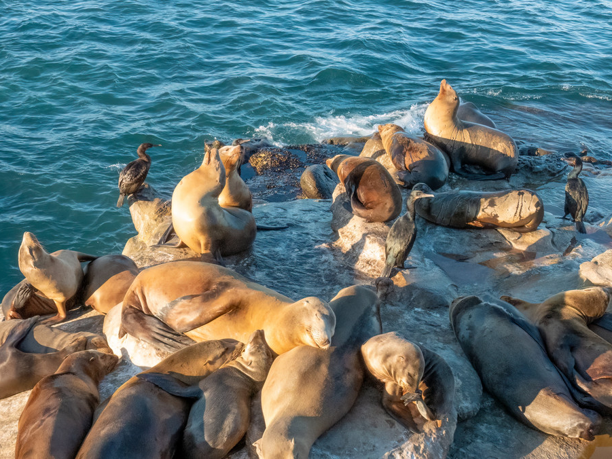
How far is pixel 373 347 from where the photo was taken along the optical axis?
4.06 metres

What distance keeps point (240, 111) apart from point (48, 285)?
373 inches

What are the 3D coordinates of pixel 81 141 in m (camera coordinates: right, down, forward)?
(-5.02, -1.96, 12.29)

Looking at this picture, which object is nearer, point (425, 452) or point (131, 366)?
point (425, 452)

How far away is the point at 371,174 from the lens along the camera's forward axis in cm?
753

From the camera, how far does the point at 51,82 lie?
14.3m

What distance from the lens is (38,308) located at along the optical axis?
19.0 feet

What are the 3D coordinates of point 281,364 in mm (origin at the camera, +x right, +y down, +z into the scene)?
(-175, 970, 3966)

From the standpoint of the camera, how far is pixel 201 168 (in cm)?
620

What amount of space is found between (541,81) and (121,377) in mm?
16850

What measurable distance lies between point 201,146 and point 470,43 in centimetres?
1254

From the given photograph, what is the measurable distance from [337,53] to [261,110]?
16.2 feet

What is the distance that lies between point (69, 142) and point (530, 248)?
32.3 feet

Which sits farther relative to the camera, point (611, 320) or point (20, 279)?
point (20, 279)

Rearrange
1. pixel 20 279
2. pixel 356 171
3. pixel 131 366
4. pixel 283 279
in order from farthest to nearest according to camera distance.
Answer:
pixel 20 279 → pixel 356 171 → pixel 283 279 → pixel 131 366

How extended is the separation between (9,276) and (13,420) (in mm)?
5699

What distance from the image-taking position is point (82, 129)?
12.8 metres

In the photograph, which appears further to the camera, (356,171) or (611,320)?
(356,171)

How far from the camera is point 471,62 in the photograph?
740 inches

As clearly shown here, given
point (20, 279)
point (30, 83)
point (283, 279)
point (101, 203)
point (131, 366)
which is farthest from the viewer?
point (30, 83)

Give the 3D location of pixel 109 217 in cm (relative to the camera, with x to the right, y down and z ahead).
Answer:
(-375, -23, 1053)

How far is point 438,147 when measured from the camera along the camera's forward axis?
395 inches

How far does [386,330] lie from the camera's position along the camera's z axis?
5.14 meters
